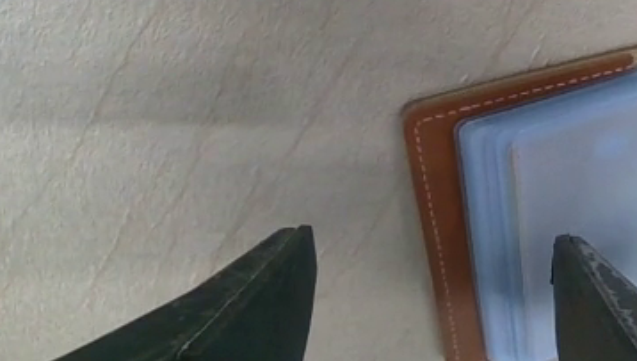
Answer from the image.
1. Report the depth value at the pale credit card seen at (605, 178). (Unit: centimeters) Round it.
Around 18 cm.
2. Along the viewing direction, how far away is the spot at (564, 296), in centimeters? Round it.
Its depth is about 12 cm.
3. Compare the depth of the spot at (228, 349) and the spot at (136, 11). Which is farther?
The spot at (136, 11) is further.
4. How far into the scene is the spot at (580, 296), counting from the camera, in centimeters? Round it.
Estimated at 11 cm.
